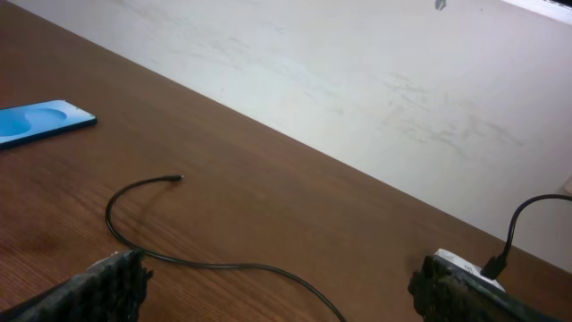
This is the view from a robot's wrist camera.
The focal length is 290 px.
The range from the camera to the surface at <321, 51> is 56.7 centimetres.
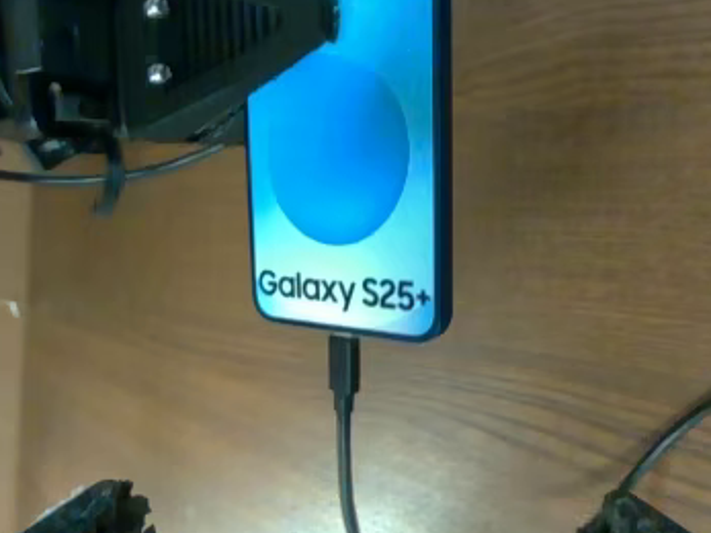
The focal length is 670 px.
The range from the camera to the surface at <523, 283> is 32.0 centimetres.
